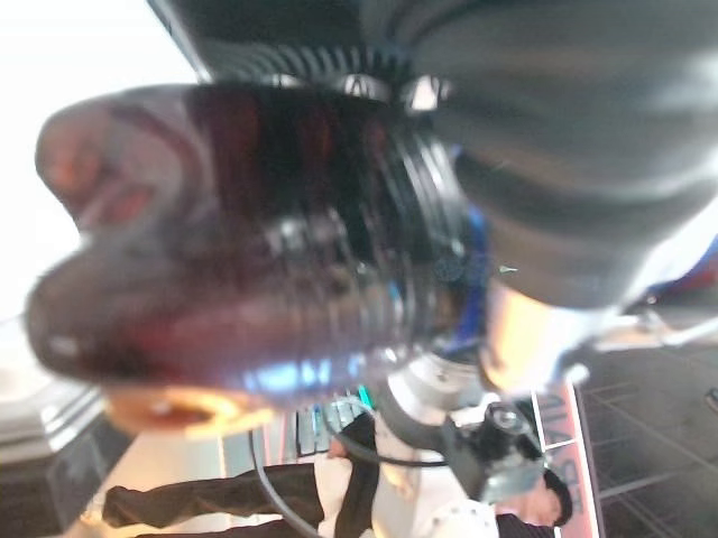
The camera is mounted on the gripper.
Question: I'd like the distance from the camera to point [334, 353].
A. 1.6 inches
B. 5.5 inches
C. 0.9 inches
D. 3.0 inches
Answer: D.

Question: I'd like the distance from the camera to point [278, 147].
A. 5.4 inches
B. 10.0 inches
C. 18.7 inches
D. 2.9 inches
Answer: D.

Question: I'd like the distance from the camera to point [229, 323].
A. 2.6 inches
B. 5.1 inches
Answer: A.

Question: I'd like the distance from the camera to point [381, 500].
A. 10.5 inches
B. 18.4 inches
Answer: A.

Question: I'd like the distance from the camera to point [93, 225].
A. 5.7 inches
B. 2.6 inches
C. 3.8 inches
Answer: B.

